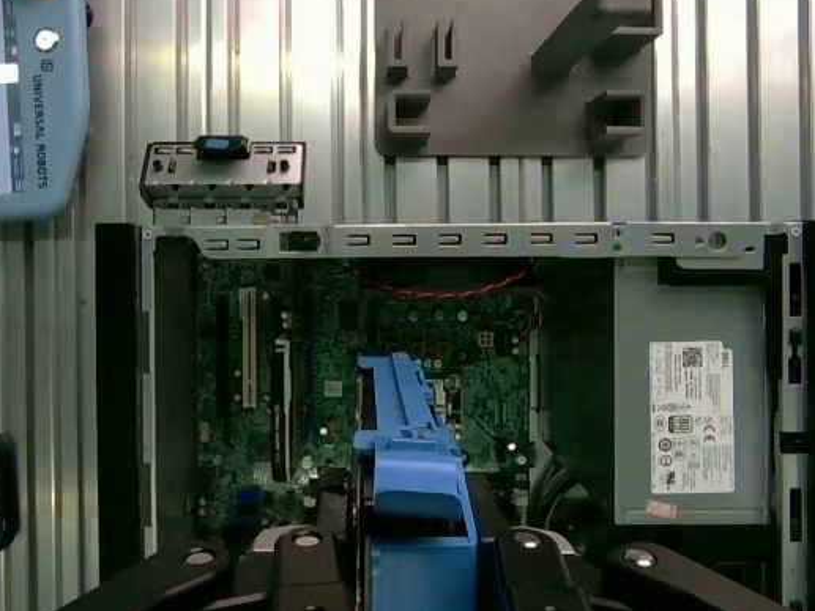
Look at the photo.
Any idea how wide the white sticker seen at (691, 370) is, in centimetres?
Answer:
approx. 4.1 centimetres
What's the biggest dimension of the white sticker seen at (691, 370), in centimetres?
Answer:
approx. 7.6 centimetres
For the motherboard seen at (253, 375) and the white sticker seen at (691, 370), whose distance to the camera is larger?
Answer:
the motherboard
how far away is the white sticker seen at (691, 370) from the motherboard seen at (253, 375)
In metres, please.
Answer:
approx. 0.281 metres
